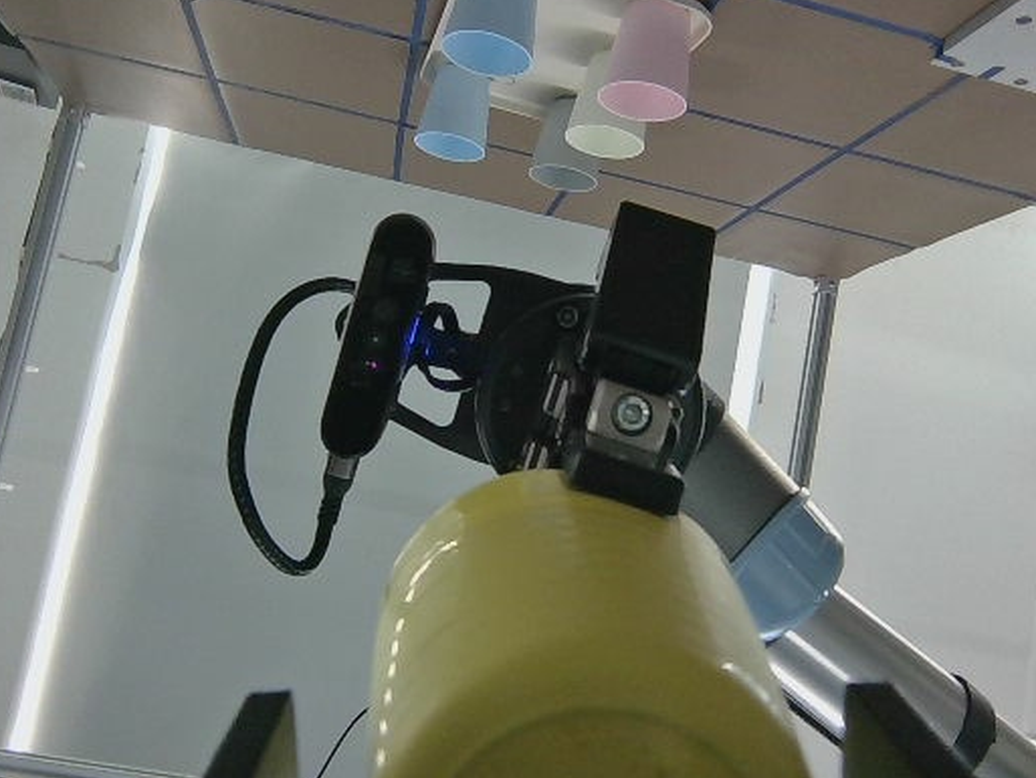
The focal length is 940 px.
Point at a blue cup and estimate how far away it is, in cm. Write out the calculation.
Location: (487, 39)
Endpoints: (458, 1), (533, 24)
Size in the image = √((533 − 458)² + (24 − 1)²) = 78 px
Actual size ≈ 6.3 cm
Distance = focal length × actual size ÷ size in the image = 940 × 6.3 ÷ 78 = 75.9 cm
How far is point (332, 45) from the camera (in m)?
1.013
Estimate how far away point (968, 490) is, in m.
2.785
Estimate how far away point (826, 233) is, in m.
1.300
